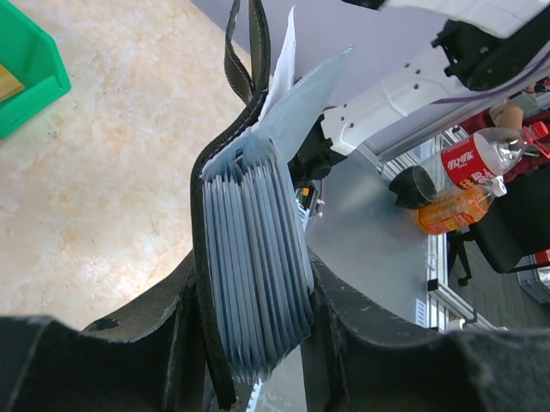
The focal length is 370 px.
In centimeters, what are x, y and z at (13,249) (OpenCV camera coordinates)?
(-28.6, 4.7, 38.7)

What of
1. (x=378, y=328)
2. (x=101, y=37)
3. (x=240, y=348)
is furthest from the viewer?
(x=101, y=37)

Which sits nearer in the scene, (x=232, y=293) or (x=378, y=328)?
(x=378, y=328)

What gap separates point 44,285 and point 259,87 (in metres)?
0.391

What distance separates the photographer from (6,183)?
1.332ft

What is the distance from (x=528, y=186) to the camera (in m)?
2.579

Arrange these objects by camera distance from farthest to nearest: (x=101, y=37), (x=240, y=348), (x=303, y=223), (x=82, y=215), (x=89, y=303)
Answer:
(x=303, y=223), (x=101, y=37), (x=82, y=215), (x=89, y=303), (x=240, y=348)

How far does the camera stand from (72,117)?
488 mm

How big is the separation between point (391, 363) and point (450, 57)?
0.516 meters

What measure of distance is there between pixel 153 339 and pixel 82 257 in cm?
42.7

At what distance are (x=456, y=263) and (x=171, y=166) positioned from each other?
109.19 inches

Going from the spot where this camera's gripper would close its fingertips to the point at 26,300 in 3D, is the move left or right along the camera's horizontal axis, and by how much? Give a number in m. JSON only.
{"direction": "left", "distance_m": 0.257}

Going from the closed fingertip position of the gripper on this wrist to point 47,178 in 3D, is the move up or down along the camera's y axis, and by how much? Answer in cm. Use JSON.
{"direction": "up", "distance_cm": 5.4}

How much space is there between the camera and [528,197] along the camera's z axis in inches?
100.71

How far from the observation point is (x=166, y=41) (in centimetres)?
65.9

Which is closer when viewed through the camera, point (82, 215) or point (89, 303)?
point (89, 303)

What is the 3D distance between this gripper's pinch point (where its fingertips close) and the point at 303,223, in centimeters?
55.7

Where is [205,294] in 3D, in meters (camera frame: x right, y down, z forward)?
(-0.018, 0.023, 0.093)

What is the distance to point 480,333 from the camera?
0.111 feet

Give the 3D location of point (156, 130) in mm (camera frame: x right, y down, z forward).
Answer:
(-186, -118, 571)

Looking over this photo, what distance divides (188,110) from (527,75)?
2.124 ft

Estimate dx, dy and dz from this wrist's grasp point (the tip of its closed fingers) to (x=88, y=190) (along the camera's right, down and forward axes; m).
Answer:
(-0.233, -0.040, 0.317)

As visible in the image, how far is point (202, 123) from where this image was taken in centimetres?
64.0

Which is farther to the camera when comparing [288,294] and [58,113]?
[58,113]

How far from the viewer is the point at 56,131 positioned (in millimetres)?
466

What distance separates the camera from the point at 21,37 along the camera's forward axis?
425mm

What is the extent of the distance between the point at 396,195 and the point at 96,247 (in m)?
0.753
